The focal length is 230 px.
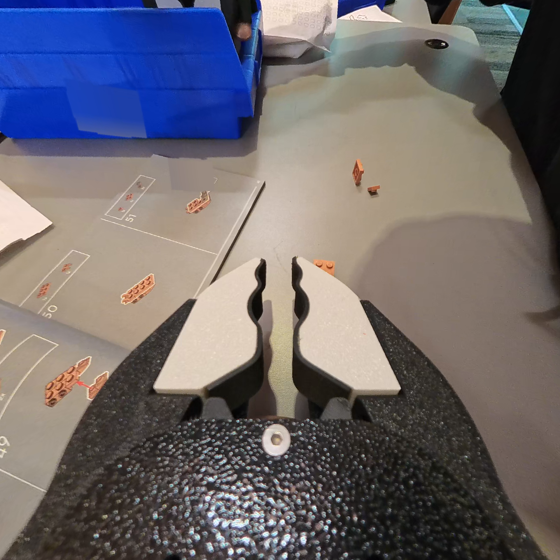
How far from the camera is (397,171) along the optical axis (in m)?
0.239

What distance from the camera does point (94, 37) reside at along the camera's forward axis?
0.182m

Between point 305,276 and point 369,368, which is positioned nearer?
point 369,368

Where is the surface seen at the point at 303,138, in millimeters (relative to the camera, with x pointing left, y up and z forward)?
(-26, 160, 265)

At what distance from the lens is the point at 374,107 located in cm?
29.1

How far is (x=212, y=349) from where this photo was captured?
7.3cm

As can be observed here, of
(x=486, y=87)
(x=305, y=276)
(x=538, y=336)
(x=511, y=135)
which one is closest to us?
(x=305, y=276)

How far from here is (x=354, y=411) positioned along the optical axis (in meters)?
0.063

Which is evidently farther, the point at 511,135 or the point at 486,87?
the point at 486,87

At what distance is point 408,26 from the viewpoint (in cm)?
39.6

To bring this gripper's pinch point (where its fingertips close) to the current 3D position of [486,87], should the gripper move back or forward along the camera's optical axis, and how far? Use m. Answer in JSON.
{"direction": "forward", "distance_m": 0.165}

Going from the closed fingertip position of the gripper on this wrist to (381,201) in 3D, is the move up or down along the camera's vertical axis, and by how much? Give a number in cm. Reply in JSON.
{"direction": "up", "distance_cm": 6.3}

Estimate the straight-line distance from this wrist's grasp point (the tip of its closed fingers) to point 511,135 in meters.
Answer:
0.323

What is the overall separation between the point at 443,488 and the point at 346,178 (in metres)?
0.241

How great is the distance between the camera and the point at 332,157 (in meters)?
0.250

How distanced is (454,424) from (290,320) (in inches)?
4.70

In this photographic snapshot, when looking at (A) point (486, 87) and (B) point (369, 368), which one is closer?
(B) point (369, 368)

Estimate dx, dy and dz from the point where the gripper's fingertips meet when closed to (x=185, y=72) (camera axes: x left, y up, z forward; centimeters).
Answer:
(8.1, 16.9, 6.0)

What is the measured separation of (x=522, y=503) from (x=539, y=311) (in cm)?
12.3

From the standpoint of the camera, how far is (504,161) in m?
0.244

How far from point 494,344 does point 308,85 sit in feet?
1.179

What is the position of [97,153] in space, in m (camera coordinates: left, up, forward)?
(0.199, 0.137, 0.255)

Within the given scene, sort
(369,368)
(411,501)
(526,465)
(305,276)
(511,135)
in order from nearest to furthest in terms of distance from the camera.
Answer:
(411,501)
(369,368)
(305,276)
(526,465)
(511,135)

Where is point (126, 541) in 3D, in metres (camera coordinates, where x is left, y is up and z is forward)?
(0.024, -0.041, 0.037)

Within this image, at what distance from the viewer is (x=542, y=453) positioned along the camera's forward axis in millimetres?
133

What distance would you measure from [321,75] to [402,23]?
0.230 metres

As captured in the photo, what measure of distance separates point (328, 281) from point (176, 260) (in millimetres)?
136
